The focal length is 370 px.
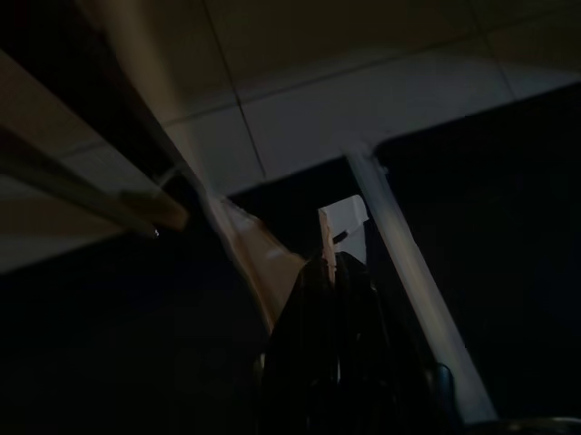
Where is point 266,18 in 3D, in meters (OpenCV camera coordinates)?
(-0.066, -0.461, 0.841)

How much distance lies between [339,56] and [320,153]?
0.24 metres

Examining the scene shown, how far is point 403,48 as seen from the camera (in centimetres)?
84.5

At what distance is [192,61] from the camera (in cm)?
81.0

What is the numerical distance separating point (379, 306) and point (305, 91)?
78.8cm

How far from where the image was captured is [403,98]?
0.82 m

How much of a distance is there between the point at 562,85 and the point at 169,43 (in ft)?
2.99

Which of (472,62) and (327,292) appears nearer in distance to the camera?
(327,292)

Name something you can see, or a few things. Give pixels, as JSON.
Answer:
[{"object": "pale scrap", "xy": [332, 230]}]

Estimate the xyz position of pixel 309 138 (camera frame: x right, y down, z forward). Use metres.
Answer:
(0.030, -0.170, 0.782)

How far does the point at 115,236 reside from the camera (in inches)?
27.75

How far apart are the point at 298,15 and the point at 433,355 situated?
794 mm

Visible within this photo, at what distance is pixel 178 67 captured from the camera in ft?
2.64

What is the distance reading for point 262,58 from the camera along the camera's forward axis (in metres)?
0.82

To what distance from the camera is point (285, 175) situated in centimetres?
75.6

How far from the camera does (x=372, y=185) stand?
76.4cm

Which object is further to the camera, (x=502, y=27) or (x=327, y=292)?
(x=502, y=27)
